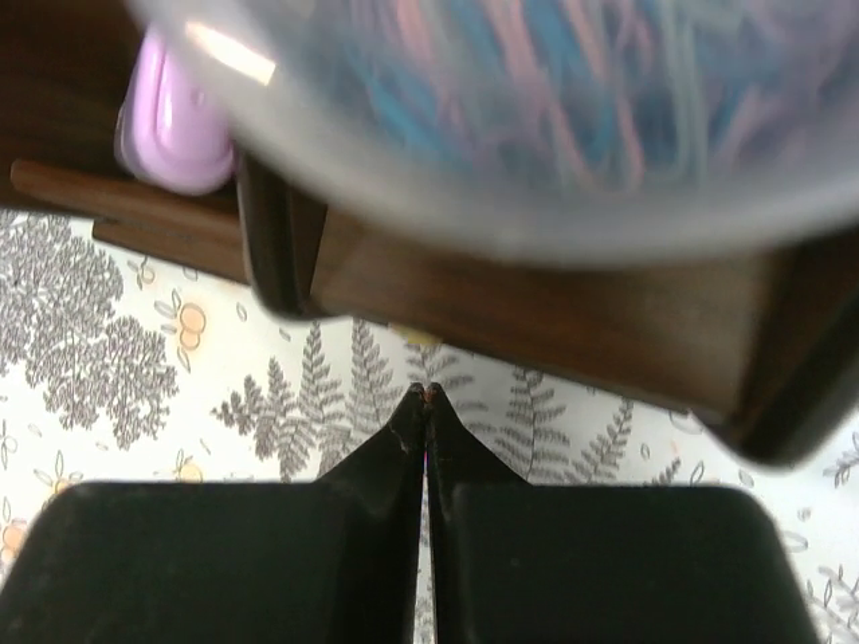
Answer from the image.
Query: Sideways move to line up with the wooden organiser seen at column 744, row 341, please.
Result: right by 4.5 centimetres
